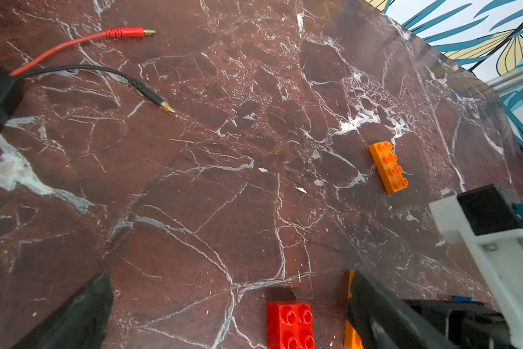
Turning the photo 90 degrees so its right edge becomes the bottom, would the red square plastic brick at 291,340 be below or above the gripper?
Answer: below
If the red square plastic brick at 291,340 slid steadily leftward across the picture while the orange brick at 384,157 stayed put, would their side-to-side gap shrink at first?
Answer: no
